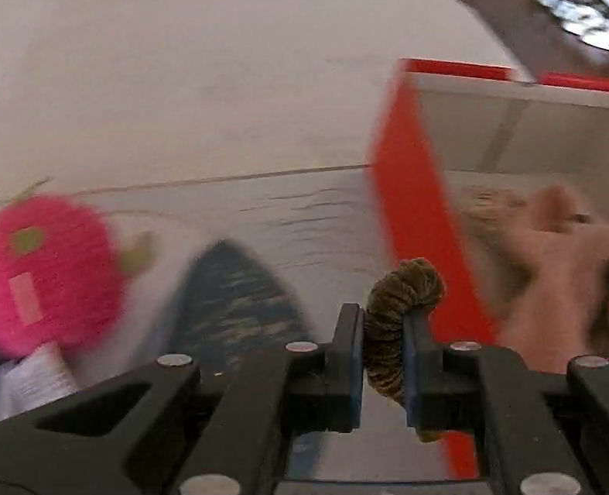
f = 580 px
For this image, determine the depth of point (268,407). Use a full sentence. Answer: Point (268,407) appears at a camera distance of 0.082 meters.
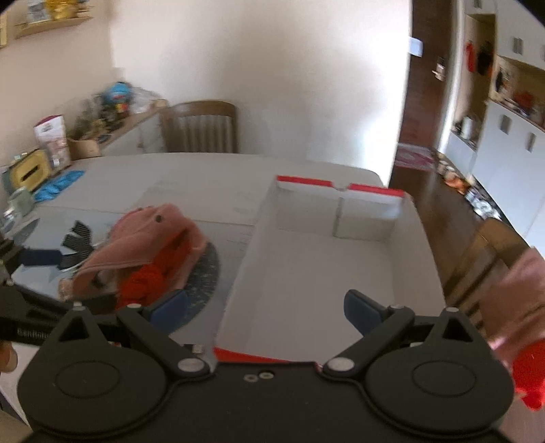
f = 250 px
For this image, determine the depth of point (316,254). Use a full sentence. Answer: Point (316,254) appears at a camera distance of 0.400 meters.
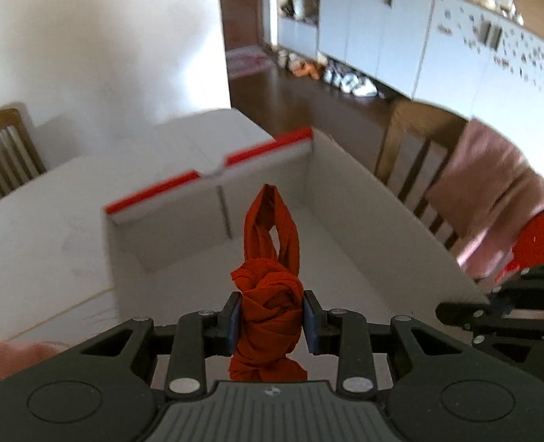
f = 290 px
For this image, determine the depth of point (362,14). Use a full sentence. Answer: Point (362,14) appears at a camera distance of 1.605 meters.
